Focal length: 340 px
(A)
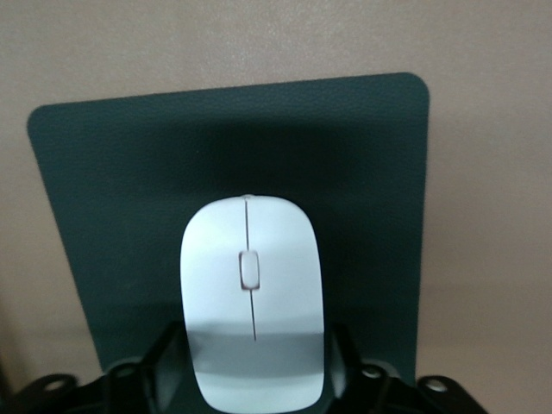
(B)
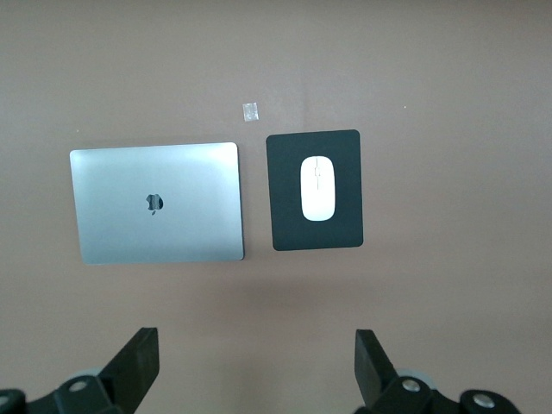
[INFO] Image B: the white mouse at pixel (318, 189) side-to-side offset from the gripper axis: 8.0 centimetres to the right
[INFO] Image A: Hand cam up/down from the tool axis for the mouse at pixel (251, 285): Up
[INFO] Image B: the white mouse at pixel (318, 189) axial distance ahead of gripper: 43.4 centimetres
